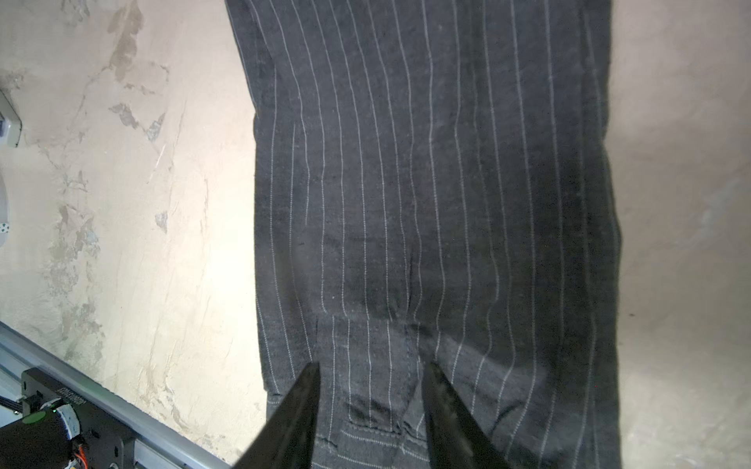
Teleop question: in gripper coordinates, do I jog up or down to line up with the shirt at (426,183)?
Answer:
Move up.
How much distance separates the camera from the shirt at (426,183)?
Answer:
5.4 inches or so.
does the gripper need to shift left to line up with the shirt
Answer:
No.
